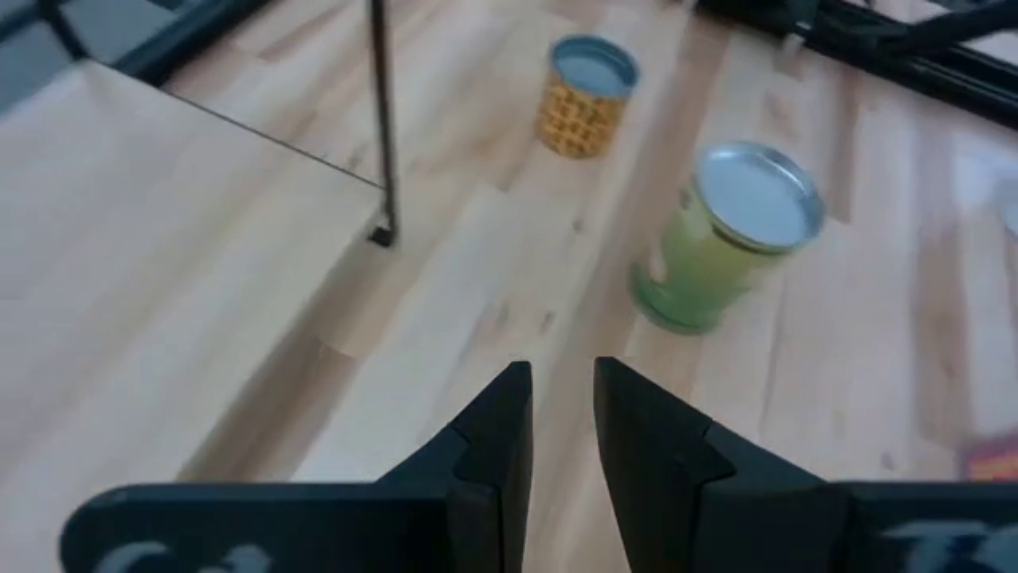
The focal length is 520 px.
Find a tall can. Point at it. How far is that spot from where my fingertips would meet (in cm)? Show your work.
Where the fingertips would meet: at (561, 382), depth ~ 11.0 cm
Tall can: at (748, 217), depth ~ 24.6 cm
Ahead = object depth - fingertip depth = 24.6 - 11.0 = 13.6 cm
Right of the fingertips ~ 10.2 cm
Down from the fingertips ~ -5.5 cm
Straight-line distance = sqrt(ahead**2 + right**2 + down**2) = sqrt(13.6**2 + 10.2**2 + (-5.5)**2) = 17.9 cm
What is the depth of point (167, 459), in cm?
20.4
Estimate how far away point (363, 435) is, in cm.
26.4
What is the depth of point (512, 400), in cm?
8.3
